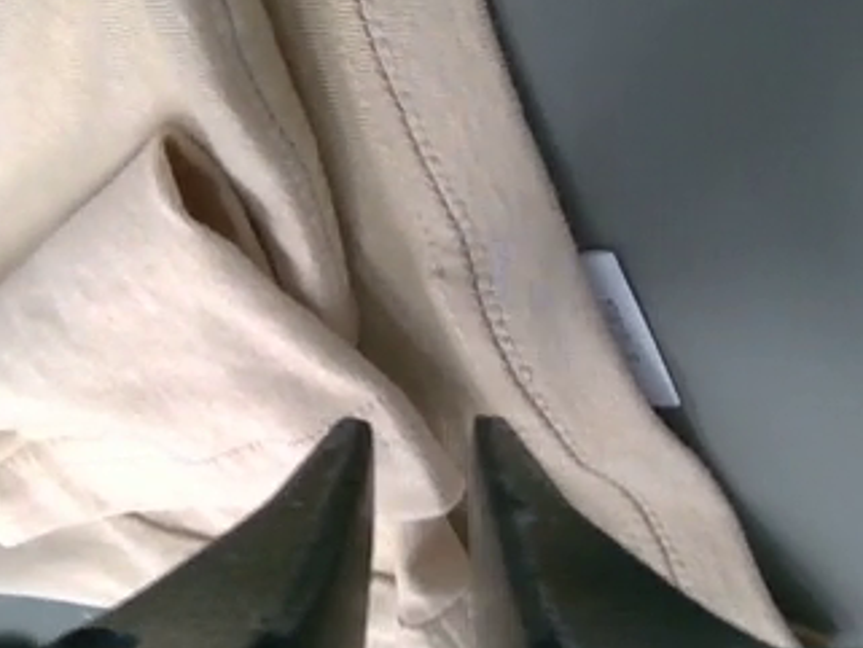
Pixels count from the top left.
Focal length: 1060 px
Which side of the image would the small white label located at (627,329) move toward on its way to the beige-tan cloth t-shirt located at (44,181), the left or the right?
Left.
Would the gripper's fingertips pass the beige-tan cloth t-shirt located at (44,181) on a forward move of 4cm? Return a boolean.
False
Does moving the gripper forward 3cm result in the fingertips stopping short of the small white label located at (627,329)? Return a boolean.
False
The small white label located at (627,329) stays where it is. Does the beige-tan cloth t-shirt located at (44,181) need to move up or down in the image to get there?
Down.
